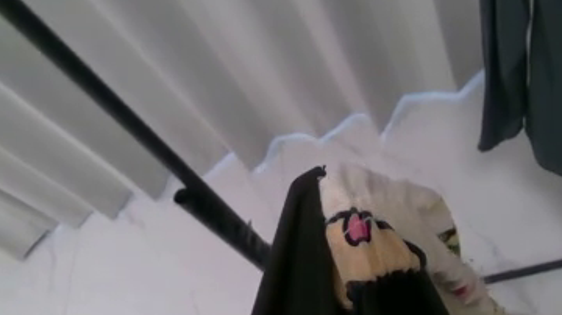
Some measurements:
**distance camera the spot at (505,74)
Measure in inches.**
26.9 inches

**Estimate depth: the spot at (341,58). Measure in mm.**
1276 millimeters

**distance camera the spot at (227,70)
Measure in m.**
1.329 meters

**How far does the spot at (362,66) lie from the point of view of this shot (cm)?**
131.1 centimeters

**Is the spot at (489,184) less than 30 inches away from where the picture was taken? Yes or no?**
no

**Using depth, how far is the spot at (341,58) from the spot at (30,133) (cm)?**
86.9 centimeters

